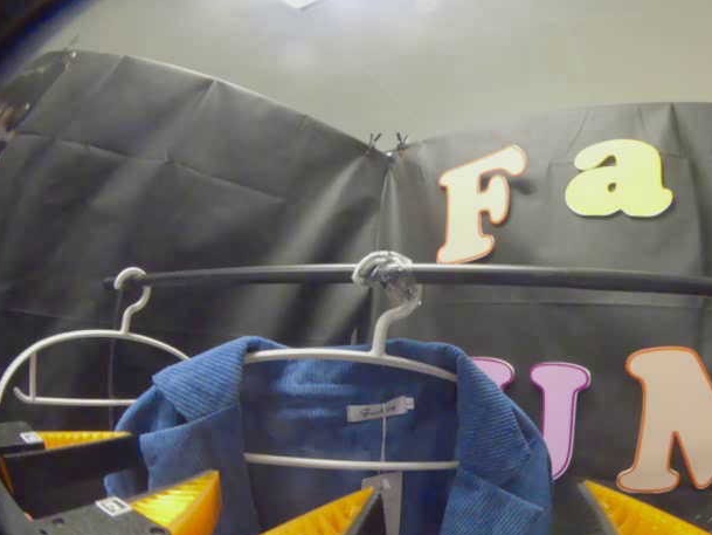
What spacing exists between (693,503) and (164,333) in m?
1.094

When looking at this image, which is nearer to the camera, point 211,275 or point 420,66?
point 211,275

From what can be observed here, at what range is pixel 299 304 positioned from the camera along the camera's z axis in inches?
36.95

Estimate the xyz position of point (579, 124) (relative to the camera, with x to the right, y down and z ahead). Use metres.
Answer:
(0.546, -0.473, 0.811)

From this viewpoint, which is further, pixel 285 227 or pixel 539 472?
pixel 285 227

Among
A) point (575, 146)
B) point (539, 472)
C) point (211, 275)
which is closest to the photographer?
point (539, 472)

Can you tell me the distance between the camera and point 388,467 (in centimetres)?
25.5

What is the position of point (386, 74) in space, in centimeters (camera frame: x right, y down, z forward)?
(4.5, -88.6, 132.4)

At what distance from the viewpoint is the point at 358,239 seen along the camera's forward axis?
3.738ft

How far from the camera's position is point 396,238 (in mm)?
1127

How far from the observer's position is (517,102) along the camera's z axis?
42.90 inches

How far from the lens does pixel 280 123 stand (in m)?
1.036

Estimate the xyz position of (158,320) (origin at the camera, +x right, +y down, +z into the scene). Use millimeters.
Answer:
(-443, 99, 729)

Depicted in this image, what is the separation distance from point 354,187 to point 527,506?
3.665ft

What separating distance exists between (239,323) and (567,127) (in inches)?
39.32

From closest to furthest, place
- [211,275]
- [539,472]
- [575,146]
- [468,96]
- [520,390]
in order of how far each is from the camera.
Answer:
[539,472]
[211,275]
[520,390]
[575,146]
[468,96]

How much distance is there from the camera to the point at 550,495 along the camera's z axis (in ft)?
0.751

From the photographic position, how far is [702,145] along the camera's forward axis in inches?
20.75

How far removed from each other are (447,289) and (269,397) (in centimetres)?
68.4

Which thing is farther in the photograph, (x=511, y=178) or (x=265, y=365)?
(x=511, y=178)

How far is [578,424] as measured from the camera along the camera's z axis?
51.9 centimetres

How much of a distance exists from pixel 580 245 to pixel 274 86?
1467mm

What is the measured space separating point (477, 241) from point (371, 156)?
0.620 m
